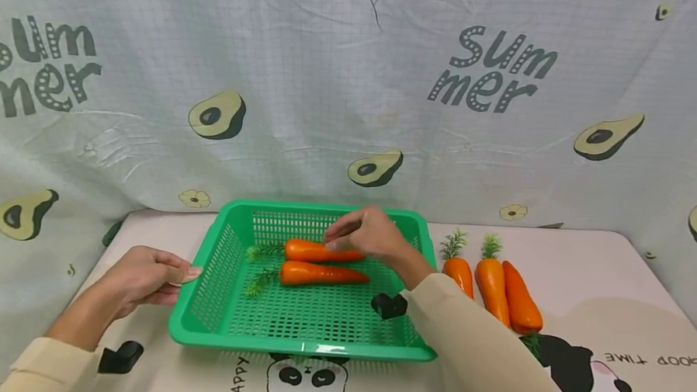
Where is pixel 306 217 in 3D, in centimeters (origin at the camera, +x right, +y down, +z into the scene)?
(-7.3, 4.1, 65.0)

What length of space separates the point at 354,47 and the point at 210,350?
0.508 m

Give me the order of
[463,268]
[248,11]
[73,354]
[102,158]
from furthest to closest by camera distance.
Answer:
[463,268]
[102,158]
[248,11]
[73,354]

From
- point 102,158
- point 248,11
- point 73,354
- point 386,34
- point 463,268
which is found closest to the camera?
point 73,354

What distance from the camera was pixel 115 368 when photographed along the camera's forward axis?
42.1 centimetres

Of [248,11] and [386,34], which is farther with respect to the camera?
[386,34]

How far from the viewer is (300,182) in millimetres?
652

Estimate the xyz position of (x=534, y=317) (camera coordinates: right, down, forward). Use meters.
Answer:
(0.280, 0.202, 0.584)

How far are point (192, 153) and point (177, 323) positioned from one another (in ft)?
0.943

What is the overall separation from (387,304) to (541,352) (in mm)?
266

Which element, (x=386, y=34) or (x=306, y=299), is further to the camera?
(x=306, y=299)

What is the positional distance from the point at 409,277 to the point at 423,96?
0.925 ft

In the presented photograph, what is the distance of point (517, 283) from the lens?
64.0 cm

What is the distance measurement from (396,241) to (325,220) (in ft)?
0.623

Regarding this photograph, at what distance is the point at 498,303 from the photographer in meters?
0.609

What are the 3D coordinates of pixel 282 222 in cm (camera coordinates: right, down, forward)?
(-11.5, 5.0, 65.2)

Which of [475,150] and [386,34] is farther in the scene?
[475,150]

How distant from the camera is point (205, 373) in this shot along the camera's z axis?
0.527m

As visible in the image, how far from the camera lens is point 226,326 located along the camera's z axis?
0.569 meters

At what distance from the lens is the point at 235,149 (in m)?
0.602

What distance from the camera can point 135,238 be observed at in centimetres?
66.7

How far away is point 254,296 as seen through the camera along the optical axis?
60.0cm

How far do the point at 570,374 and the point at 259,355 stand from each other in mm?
439
